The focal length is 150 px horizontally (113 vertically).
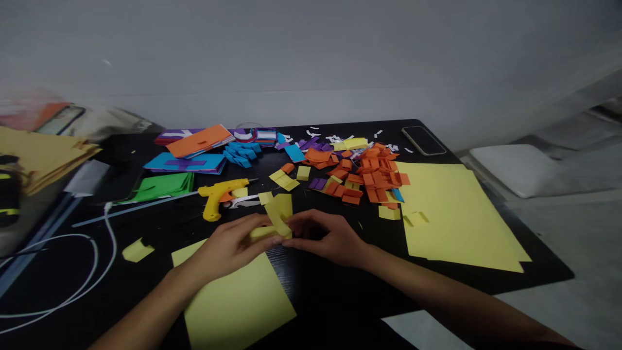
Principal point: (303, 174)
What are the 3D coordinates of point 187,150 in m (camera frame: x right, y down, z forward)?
(-0.281, -0.076, 0.375)

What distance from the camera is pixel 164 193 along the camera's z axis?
331 millimetres

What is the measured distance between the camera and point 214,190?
32.6 centimetres

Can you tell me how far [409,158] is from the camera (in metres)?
0.447

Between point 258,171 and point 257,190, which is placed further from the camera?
point 258,171

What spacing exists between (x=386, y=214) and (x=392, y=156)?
19.8cm

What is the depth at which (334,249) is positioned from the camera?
0.724ft

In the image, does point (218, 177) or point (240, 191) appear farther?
point (218, 177)

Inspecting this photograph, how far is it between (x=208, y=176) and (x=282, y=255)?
0.378m

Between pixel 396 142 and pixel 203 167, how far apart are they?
1.799 ft

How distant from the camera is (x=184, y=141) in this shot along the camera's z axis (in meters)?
0.391

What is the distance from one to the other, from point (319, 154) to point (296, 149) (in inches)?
2.68

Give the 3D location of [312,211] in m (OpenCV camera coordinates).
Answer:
(0.014, 0.077, 0.240)

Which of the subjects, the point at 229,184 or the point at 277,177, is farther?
the point at 277,177

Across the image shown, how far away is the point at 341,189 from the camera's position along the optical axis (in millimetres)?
355

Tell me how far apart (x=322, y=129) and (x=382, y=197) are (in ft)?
1.070

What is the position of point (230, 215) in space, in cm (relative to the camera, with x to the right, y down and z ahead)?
(-15.6, 11.6, 32.9)

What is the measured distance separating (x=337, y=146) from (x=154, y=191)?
0.455m

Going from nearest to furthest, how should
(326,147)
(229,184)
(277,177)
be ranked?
(229,184), (277,177), (326,147)

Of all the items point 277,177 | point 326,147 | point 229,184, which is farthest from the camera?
point 326,147

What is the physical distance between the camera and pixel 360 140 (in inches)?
17.18

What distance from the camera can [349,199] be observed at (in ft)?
1.120

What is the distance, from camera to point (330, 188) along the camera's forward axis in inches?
14.11
